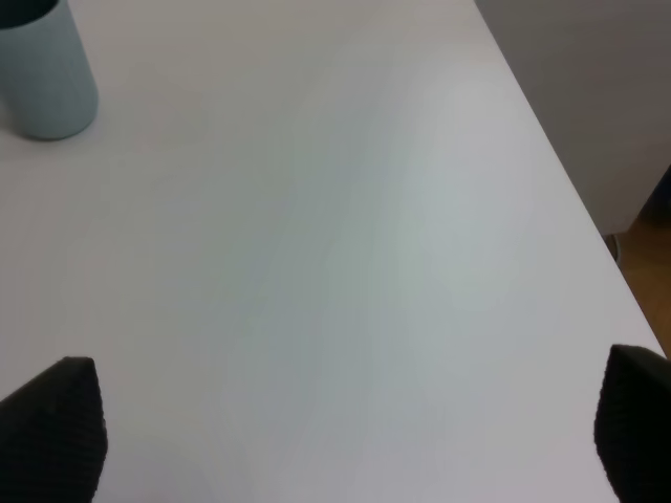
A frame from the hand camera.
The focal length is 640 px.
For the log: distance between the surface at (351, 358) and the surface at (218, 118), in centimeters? Approx. 22.7 centimeters
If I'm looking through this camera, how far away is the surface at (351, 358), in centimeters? Approx. 37.6 centimeters
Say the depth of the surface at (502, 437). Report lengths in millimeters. Approx. 354 millimeters
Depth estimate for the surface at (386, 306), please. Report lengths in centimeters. Approx. 40.1 centimeters
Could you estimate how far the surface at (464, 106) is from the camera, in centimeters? Approx. 53.0 centimeters
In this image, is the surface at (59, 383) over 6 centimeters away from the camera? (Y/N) Y
